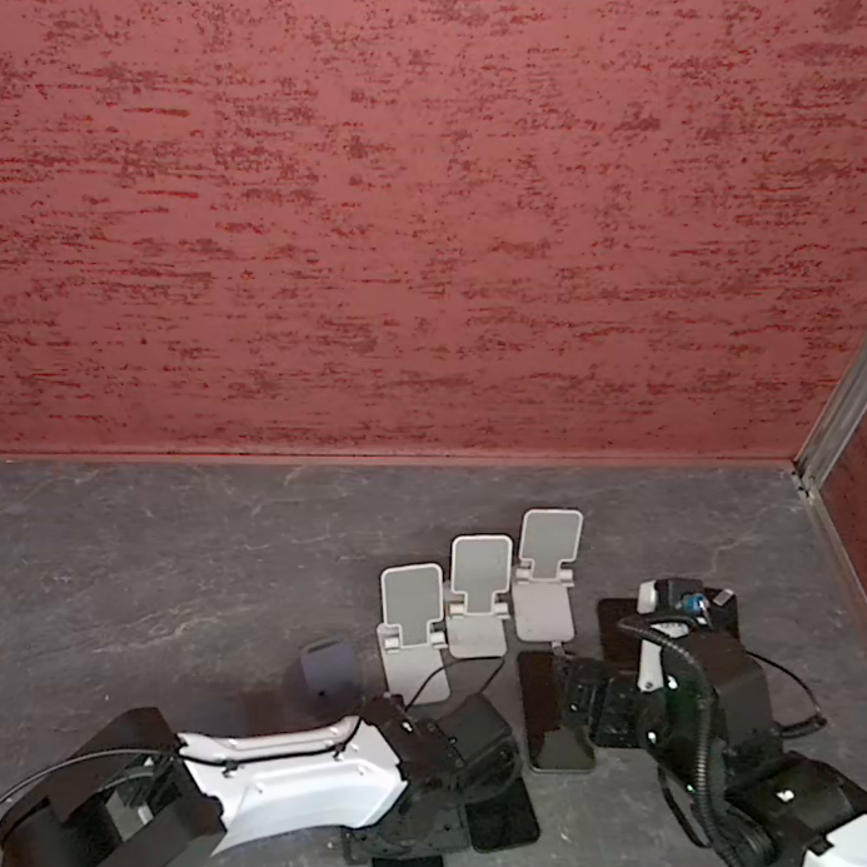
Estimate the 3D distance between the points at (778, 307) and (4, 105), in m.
0.884
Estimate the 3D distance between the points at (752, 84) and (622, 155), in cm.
13.0
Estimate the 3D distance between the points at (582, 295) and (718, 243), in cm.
15.4
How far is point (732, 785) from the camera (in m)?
0.613
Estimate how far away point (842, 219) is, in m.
0.989
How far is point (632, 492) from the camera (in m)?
1.213
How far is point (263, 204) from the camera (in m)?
0.964
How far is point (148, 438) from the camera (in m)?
1.238
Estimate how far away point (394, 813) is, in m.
0.640
